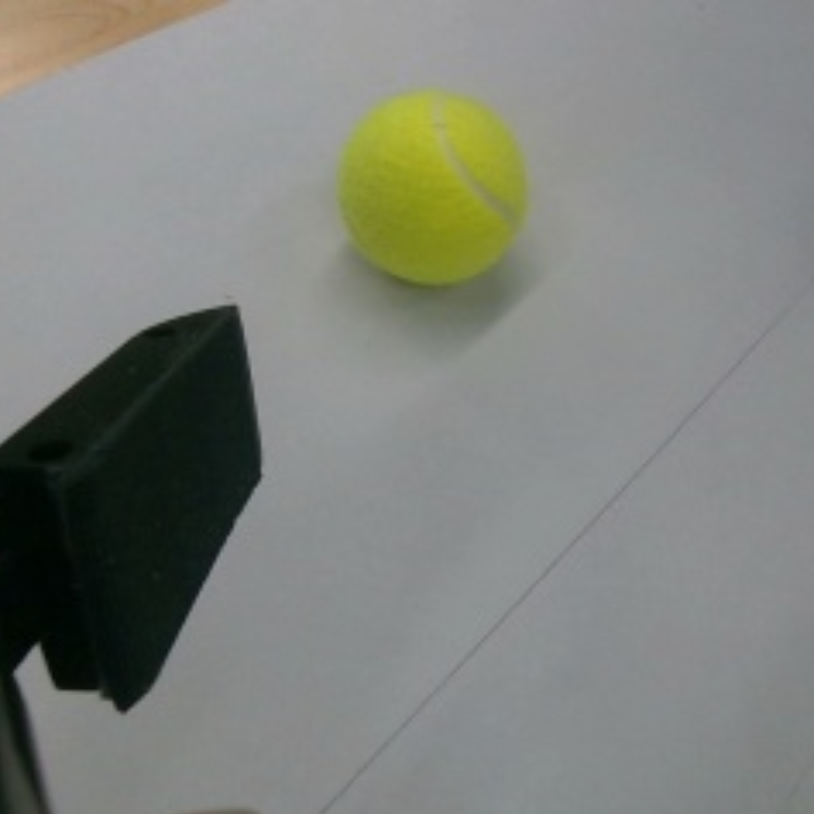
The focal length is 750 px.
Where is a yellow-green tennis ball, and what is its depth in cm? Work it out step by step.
Position in the image: (431, 170)
Opposite edges: (432, 91), (432, 283)
Apparent size = 283 - 91 = 192 px
True size ≈ 6.2 cm
Depth = focal length * true size / apparent size = 750 * 6.2 / 192 = 24.2 cm
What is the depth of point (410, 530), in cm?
23.3
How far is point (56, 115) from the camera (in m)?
0.307
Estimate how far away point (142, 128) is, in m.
0.308
